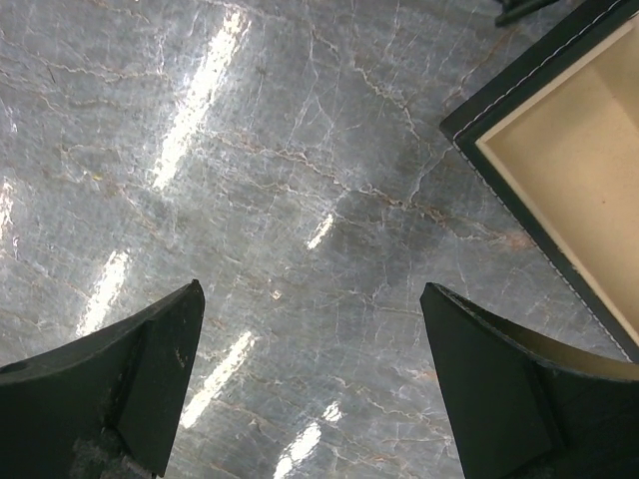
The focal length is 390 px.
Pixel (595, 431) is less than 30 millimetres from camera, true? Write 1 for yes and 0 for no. 0
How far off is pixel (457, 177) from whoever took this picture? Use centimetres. Somewhere near 19.9 centimetres.
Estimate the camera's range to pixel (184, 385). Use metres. I'd say 0.128 metres.
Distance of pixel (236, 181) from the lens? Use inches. It's 8.5 inches away.
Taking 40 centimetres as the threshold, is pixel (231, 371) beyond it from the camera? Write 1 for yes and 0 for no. 0
